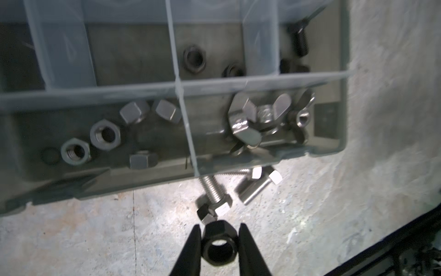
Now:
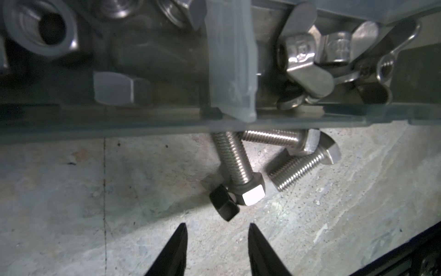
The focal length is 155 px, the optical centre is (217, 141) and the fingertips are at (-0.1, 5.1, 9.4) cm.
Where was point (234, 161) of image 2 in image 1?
[209, 188]
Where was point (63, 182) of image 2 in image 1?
[111, 210]
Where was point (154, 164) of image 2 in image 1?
[162, 194]
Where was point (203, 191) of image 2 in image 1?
[193, 209]
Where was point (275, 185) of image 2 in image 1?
[242, 201]
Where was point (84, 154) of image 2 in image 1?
[122, 193]
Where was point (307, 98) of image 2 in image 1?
[248, 146]
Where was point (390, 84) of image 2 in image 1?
[313, 124]
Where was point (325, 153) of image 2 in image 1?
[269, 177]
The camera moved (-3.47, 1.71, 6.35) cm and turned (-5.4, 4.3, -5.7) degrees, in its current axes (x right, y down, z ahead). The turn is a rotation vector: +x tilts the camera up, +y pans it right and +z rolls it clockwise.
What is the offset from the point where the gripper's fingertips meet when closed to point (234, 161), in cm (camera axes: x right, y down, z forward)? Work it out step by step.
Match in image 1: (209, 188)
Lens distortion: small
With the camera's turn undone = (209, 188) rotated by (5.4, -4.3, 5.7) degrees = (194, 171)
Disparity in x = 194 - 234 = -40 px
Pixels from centre = 194 - 217 = -23 px
Depth = (focal length × move right - pixels from centre × move ahead) / disparity = (155 × (-3.47) - (-23) × 6.35) / (-40) = (-537.85 - (-146.05)) / (-40) = -391.8 / (-40) = 9.8 cm
Right of the camera = (x - centre x) × depth / focal length = (234 - 217) × 9.8 / 155 = 1.1 cm
Down from the camera = (y - centre y) × depth / focal length = (161 - 141) × 9.8 / 155 = 1.3 cm
Offset = (right, down, depth) - fingertips = (1.1, 1.3, 9.8) - (-0.1, 5.1, 9.4) = (1.2, -3.8, 0.4) cm
Would closing now pinch that exact spot? no
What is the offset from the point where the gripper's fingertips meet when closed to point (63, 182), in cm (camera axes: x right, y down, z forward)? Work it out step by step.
Match in image 1: (111, 210)
Lens distortion: small
With the camera's turn undone = (111, 210) rotated by (5.4, -4.3, 5.7) degrees = (91, 185)
Disparity in x = 91 - 63 = 28 px
Pixels from centre = 91 - 217 = -126 px
Depth = (focal length × move right - pixels from centre × move ahead) / disparity = (155 × (-3.47) - (-126) × 6.35) / 28 = (-537.85 - (-800.1)) / 28 = 262.25 / 28 = 9.4 cm
Right of the camera ≈ -9.3 cm
Down from the camera ≈ 2.3 cm
Offset = (right, down, depth) - fingertips = (-9.3, 2.3, 9.4) - (-0.1, 5.1, 9.4) = (-9.2, -2.8, 0.0) cm
Would closing now pinch that exact spot? no
